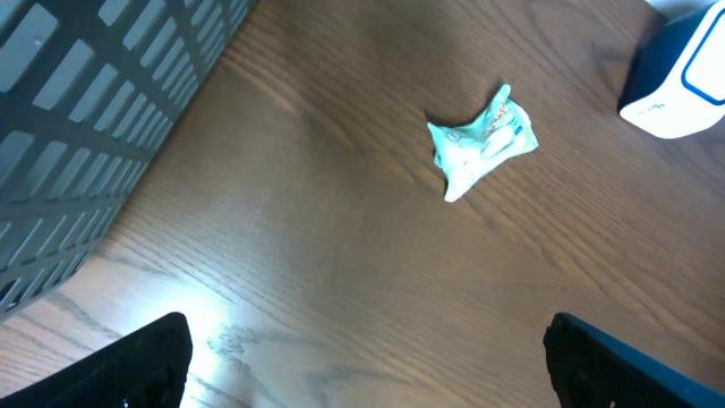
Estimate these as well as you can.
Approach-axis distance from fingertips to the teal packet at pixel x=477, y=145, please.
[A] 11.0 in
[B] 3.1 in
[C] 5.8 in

[A] 11.0 in

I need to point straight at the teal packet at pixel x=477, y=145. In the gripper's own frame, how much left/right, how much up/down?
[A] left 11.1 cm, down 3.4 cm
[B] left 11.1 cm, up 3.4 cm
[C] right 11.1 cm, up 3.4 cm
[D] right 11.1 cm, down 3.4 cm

[D] right 11.1 cm, down 3.4 cm

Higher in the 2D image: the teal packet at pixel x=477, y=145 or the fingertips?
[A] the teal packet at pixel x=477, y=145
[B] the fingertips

[A] the teal packet at pixel x=477, y=145

